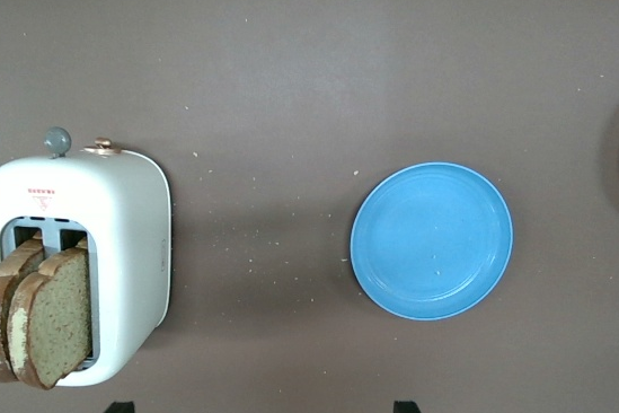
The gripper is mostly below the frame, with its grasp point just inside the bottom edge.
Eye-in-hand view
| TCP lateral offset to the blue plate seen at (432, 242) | right 18.4 centimeters |
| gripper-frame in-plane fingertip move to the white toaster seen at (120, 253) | left 15.0 centimeters; up 3.4 centimeters |
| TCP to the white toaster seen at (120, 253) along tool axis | 24.3 centimeters |
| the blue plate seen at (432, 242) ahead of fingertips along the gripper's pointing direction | 38.9 centimeters |
